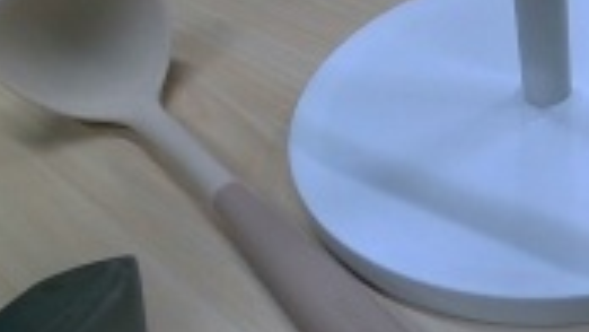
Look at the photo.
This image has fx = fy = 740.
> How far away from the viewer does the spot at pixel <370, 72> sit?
32.3 centimetres
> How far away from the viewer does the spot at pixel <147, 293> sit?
27.7 centimetres
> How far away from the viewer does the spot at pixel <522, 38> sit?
26.3 centimetres
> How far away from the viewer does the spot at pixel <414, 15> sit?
34.7 centimetres
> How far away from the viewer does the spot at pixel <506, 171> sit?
25.4 centimetres
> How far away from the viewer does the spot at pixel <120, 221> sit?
31.4 centimetres
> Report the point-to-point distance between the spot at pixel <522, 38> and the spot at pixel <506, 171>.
4.9 centimetres
